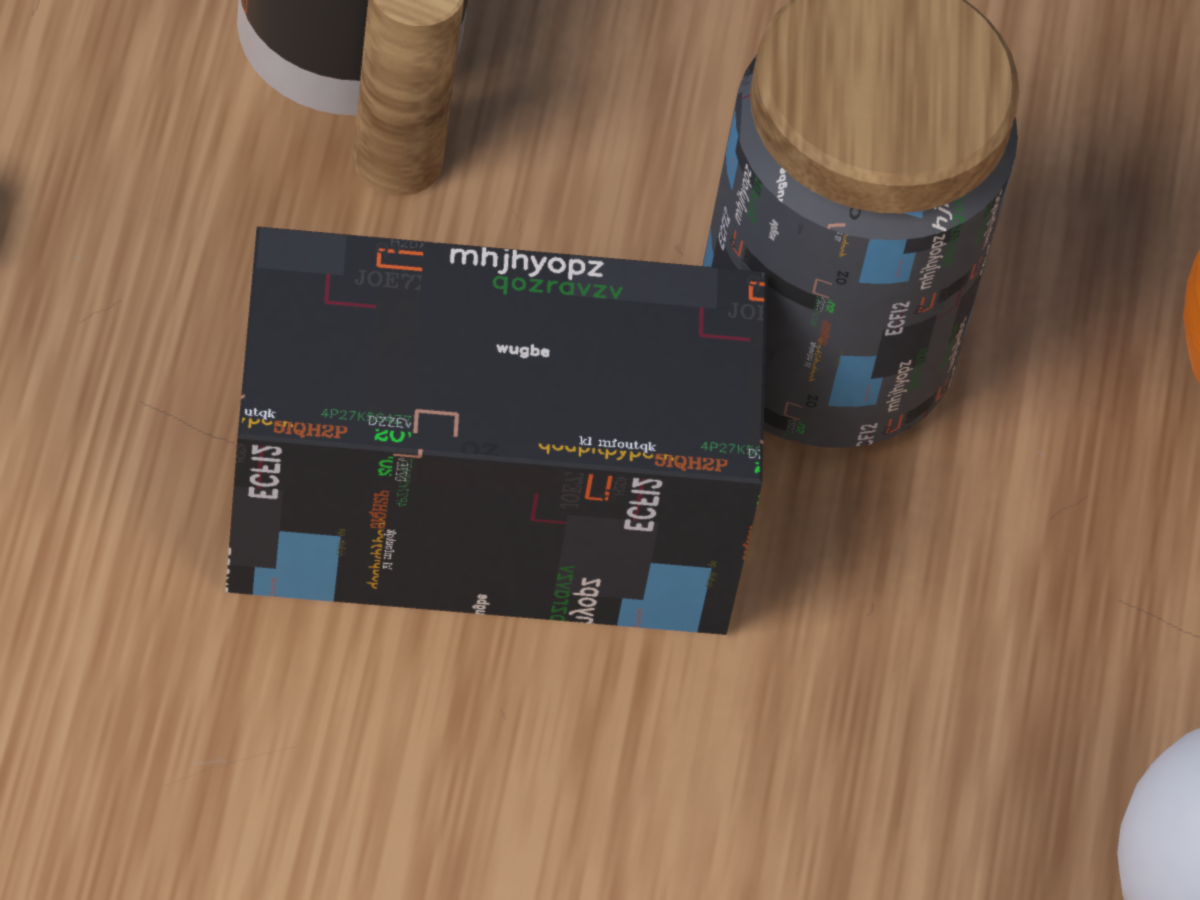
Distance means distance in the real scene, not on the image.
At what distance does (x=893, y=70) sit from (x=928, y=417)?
12.0 centimetres

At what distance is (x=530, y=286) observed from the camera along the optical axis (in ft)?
4.052

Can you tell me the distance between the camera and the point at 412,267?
123.5 cm

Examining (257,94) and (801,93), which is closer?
(801,93)

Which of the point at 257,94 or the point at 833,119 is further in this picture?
the point at 257,94

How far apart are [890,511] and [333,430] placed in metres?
0.161

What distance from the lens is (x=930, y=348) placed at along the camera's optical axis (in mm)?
1271

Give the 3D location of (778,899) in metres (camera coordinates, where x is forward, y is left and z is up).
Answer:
(1.233, -0.042, -0.106)

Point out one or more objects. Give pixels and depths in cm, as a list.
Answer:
- jar [866, 205]: 121.5 cm

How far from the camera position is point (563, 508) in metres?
1.225

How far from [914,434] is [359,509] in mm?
158

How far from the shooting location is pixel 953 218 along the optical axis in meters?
1.225

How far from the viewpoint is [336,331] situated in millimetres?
1223

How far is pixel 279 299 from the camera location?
1.226m

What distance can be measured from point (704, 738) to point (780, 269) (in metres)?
0.114

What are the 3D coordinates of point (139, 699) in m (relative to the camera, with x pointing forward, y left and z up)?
(1.245, 0.110, -0.059)

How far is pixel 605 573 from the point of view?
4.095 ft
